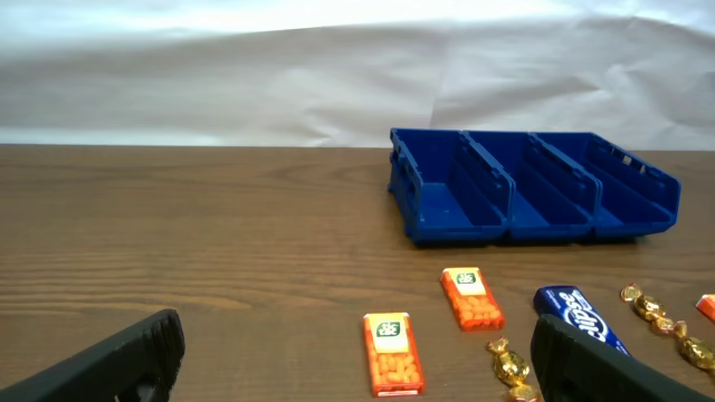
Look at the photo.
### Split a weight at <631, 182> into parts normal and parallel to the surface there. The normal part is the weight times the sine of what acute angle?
~0 degrees

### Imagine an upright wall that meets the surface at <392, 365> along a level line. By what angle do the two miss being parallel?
~87 degrees

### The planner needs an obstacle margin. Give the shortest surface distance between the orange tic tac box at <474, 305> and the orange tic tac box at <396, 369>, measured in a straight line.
~0.045 metres

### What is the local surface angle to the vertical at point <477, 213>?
~3 degrees

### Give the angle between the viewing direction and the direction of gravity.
~58 degrees

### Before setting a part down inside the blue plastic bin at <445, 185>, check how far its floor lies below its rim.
~0.079 metres

